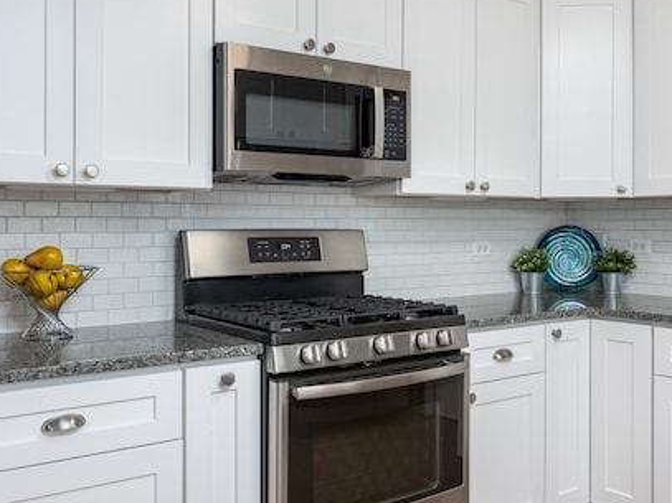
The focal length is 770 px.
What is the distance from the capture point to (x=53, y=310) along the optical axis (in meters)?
2.31

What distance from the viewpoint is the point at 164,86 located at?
2371mm

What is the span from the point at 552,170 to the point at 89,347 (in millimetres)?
2122

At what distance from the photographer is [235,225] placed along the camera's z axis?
2857mm

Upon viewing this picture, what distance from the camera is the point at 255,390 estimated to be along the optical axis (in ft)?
7.23

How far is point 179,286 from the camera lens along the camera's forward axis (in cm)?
272

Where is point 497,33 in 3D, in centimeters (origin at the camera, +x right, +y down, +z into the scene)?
(68, -91, 321)

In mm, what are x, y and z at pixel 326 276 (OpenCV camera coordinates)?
(-36, 95, 2989)

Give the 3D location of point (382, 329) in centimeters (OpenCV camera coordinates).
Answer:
(14, 24, 236)

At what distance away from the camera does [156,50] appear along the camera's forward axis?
7.72 ft

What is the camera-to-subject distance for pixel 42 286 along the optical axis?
2231mm

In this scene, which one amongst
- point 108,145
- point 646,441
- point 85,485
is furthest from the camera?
point 646,441

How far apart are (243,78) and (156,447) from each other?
1149 mm

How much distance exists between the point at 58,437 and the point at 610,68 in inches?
104

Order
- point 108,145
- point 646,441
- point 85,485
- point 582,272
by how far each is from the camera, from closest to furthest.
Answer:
point 85,485, point 108,145, point 646,441, point 582,272

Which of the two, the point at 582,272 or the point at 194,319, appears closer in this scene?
the point at 194,319

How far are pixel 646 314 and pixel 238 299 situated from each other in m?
1.54

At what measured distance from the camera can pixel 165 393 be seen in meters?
2.06

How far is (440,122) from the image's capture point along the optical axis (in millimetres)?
3021

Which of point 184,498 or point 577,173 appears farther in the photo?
point 577,173

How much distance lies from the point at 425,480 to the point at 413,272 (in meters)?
1.06

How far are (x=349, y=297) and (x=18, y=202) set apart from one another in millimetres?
1196
